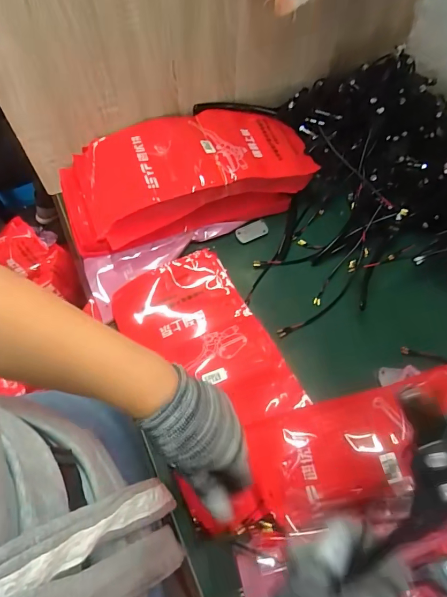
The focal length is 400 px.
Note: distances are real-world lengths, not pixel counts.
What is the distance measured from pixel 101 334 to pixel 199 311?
0.241 meters

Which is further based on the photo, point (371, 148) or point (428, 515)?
point (371, 148)

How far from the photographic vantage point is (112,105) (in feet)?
1.951

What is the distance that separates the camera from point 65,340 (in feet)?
1.020

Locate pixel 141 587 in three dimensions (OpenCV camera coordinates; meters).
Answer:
(-0.053, 0.185, 0.258)

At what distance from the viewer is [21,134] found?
55.8cm

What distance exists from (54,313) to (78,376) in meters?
0.054

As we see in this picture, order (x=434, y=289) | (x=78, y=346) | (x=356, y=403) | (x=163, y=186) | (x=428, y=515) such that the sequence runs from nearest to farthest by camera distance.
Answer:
(x=428, y=515) → (x=78, y=346) → (x=356, y=403) → (x=163, y=186) → (x=434, y=289)

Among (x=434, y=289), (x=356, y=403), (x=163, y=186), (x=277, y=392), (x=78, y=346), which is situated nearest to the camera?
(x=78, y=346)

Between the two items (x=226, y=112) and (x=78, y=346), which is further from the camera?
(x=226, y=112)

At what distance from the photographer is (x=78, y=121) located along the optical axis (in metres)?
0.593

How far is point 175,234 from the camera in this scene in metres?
0.625

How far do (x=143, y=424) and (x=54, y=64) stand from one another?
0.485m

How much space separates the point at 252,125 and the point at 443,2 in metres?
0.345

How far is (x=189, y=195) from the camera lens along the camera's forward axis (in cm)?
56.5

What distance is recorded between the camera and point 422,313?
2.106ft

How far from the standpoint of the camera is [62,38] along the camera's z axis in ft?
1.636

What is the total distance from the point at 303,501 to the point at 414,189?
1.588ft

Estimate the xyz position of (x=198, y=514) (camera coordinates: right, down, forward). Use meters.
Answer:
(-0.027, 0.226, 0.424)

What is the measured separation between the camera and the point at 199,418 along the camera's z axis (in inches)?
13.11

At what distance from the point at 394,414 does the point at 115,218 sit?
16.90 inches

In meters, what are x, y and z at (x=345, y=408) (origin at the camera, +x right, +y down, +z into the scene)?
(0.129, 0.118, 0.442)

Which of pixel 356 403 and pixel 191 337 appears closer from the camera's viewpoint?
pixel 356 403
